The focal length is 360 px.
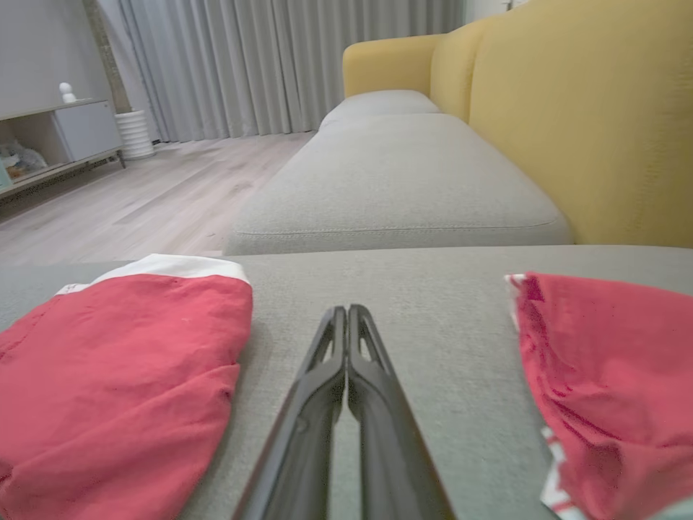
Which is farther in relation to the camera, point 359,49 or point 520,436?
point 359,49

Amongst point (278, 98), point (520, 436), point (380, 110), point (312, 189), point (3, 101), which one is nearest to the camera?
point (520, 436)

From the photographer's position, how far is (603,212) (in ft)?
1.647

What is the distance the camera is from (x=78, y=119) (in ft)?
7.605

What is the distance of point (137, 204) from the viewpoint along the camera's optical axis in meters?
1.878

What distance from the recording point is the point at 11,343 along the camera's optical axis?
0.204m

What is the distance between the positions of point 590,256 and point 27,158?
2.881m

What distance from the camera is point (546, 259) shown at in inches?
13.60

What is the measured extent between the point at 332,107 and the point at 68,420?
359.5 cm

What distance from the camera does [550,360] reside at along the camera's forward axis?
17.6 cm

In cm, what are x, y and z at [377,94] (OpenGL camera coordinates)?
(18.6, 99.6, -223.5)

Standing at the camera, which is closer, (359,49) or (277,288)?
(277,288)

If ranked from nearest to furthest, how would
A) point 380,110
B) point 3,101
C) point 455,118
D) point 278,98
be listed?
point 455,118
point 380,110
point 3,101
point 278,98

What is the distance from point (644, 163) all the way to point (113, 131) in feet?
10.189

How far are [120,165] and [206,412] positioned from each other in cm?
330.8

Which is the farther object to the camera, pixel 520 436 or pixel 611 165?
pixel 611 165

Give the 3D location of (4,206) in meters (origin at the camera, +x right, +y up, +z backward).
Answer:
(-2.094, 0.334, -2.120)

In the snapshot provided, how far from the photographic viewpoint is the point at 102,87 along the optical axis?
9.513 feet

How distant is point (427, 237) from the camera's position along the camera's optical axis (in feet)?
1.721

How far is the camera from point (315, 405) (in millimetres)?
69

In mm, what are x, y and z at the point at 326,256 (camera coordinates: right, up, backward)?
(-22, 4, -388)

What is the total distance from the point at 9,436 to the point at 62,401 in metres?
0.023

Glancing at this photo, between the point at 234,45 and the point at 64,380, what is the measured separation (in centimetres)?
376.6
